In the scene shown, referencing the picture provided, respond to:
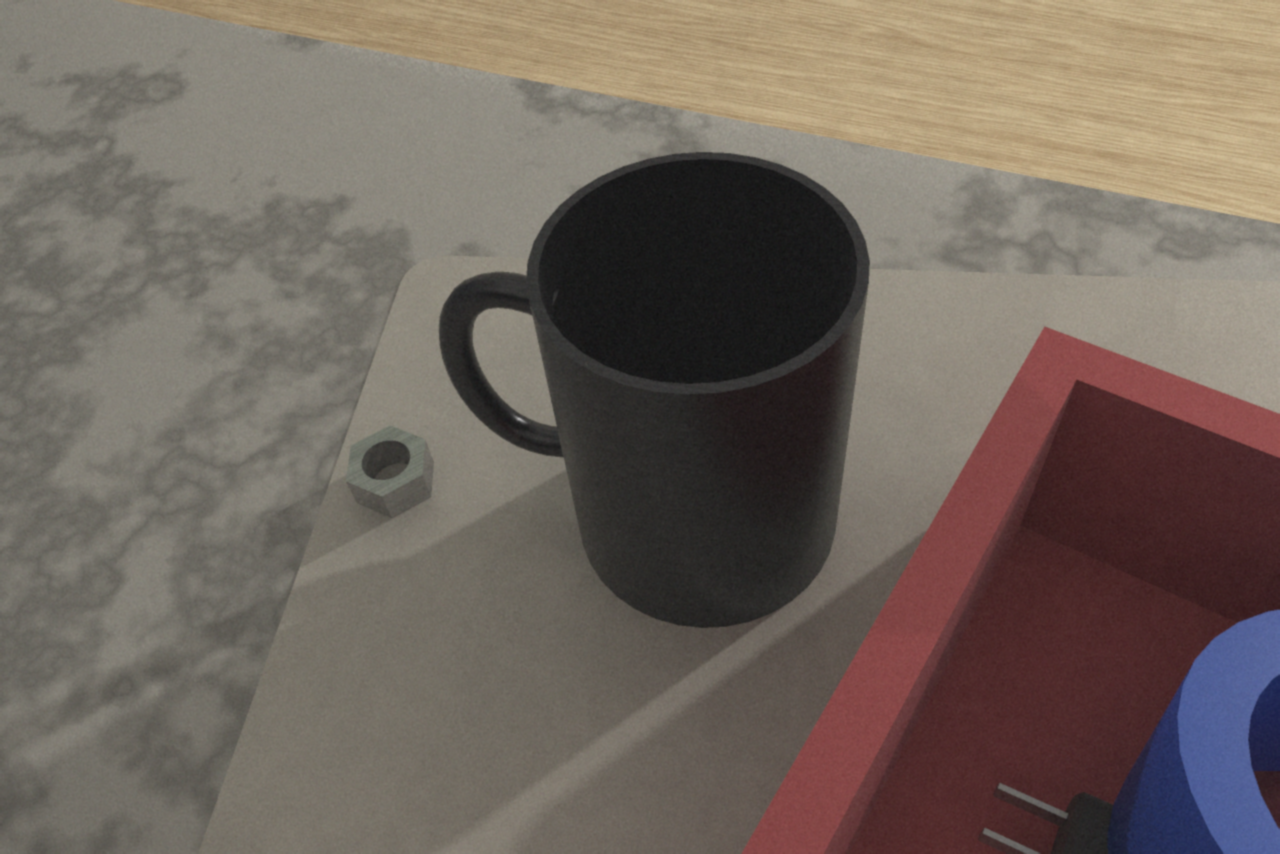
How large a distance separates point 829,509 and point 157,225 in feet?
1.067

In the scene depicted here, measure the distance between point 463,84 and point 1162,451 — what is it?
36.2 centimetres

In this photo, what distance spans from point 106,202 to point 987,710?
41.9 centimetres

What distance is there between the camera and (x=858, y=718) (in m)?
0.232

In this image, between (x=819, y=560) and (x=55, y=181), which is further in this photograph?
(x=55, y=181)

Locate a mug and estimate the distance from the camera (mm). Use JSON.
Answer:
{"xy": [688, 309], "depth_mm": 336}

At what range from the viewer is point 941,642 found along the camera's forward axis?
0.256m

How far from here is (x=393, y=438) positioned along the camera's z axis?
36.7 centimetres

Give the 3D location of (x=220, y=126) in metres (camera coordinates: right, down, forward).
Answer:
(-0.198, -0.142, 0.507)

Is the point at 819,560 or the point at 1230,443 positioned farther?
the point at 819,560

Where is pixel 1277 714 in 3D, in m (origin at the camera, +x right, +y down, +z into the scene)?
(0.152, 0.069, 0.257)

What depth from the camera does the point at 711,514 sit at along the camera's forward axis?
0.918 ft

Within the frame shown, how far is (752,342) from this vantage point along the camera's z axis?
34.2cm

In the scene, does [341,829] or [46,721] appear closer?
[341,829]

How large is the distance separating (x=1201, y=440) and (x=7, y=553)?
0.373 meters

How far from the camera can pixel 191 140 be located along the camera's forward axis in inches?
19.78

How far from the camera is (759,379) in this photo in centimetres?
24.2

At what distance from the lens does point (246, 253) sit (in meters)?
0.452
